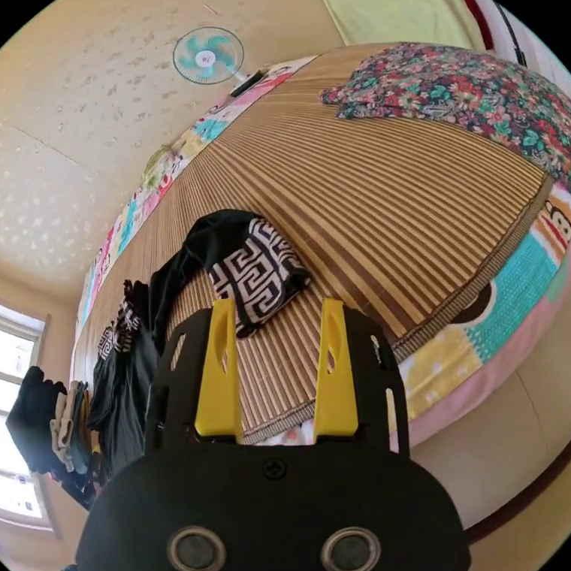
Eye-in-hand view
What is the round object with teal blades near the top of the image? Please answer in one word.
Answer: Fan
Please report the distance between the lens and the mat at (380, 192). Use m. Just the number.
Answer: 0.210
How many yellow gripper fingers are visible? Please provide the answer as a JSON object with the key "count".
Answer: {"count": 2}
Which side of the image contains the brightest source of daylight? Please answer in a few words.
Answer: The left side
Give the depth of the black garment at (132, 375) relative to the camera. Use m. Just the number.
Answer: 0.315
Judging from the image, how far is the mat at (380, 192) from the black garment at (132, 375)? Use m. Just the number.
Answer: 0.493
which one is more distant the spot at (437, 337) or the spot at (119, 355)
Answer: spot at (119, 355)
